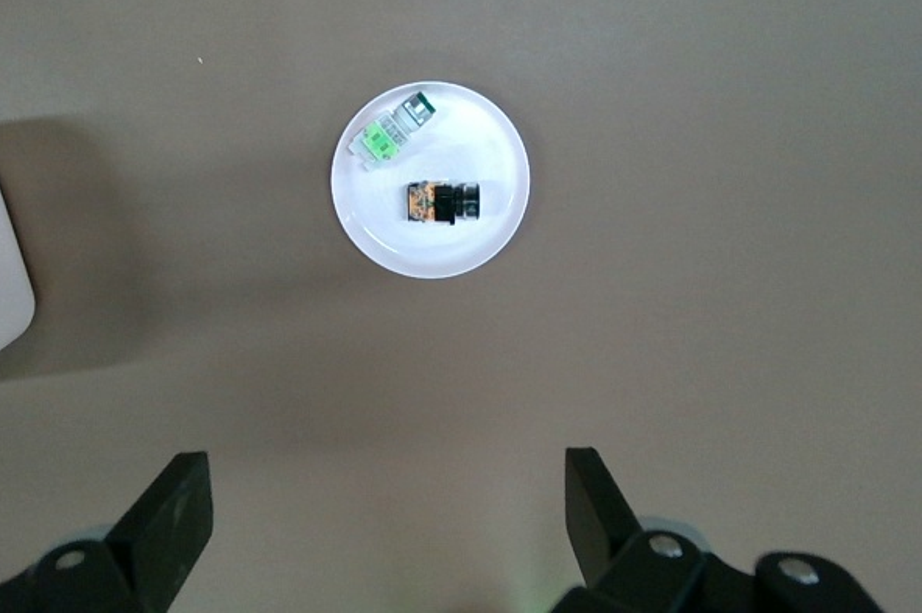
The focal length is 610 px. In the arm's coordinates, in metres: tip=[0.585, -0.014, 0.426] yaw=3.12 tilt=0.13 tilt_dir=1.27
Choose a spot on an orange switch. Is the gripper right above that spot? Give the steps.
Orange switch: at (443, 199)
Spot straight below the gripper: (426, 204)
Error right in the image ≈ 0.016 m
Error up in the image ≈ 0.004 m
Image right, in the arm's axes = (cos(yaw), sin(yaw)) = (cos(3.12), sin(3.12)) = (-1.000, 0.022)
Image up, in the arm's axes = (-sin(yaw), cos(yaw)) = (-0.022, -1.000)
Move = error right × image right + error up × image up = 0.016 × (-1.000, 0.022) + 0.004 × (-0.022, -1.000) = (-0.016, -0.004) m
Goal = tip + move = (0.585, -0.014) + (-0.016, -0.004) = (0.569, -0.018) m
Distance to move = √((-0.016)² + (-0.004)²) = 0.016 m
Lined up (within 0.02 m)? 0.016 < 0.02, so yes
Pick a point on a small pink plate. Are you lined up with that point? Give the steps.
Small pink plate: at (471, 248)
Spot straight below the gripper: (426, 204)
Error right in the image ≈ 0.042 m
Error up in the image ≈ -0.047 m
Image right, in the arm's axes = (cos(yaw), sin(yaw)) = (cos(3.12), sin(3.12)) = (-1.000, 0.022)
Image up, in the arm's axes = (-sin(yaw), cos(yaw)) = (-0.022, -1.000)
Move = error right × image right + error up × image up = 0.042 × (-1.000, 0.022) + (-0.047) × (-0.022, -1.000) = (-0.041, 0.048) m
Goal = tip + move = (0.585, -0.014) + (-0.041, 0.048) = (0.544, 0.034) m
Distance to move = √((-0.041)² + 0.048²) = 0.063 m
Lined up (within 0.02 m)? 0.063 ≥ 0.02, so no
